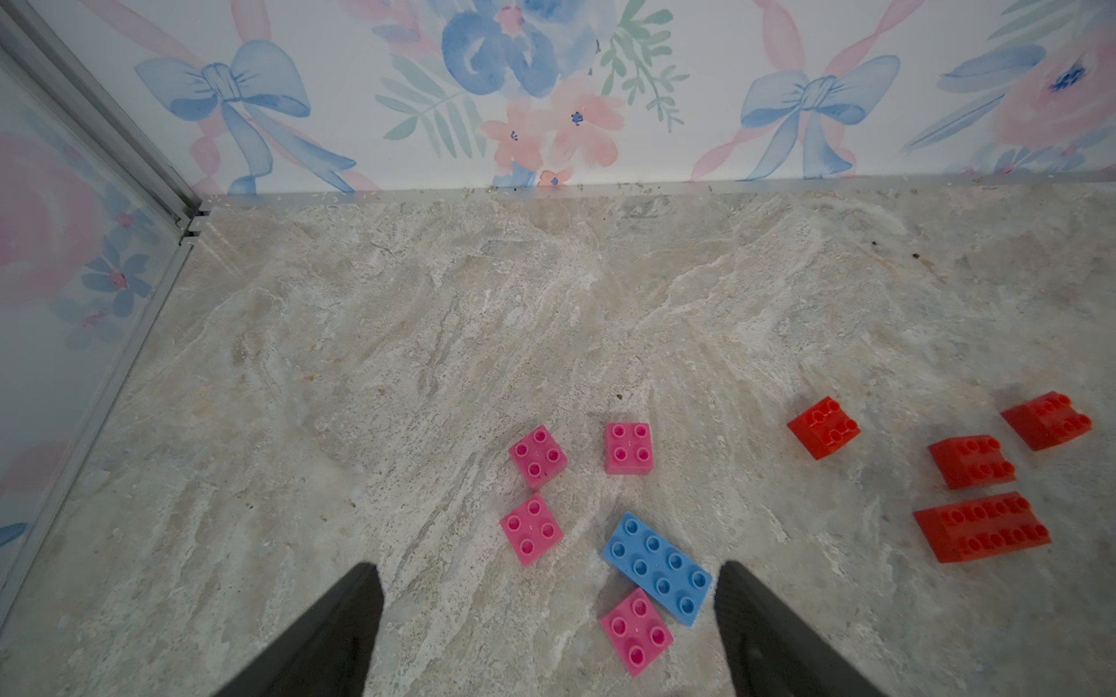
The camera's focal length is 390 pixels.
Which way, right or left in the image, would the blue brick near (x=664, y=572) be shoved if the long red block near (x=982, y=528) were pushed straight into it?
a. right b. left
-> b.
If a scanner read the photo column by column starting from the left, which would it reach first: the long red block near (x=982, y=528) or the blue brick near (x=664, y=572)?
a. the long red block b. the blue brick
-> b.
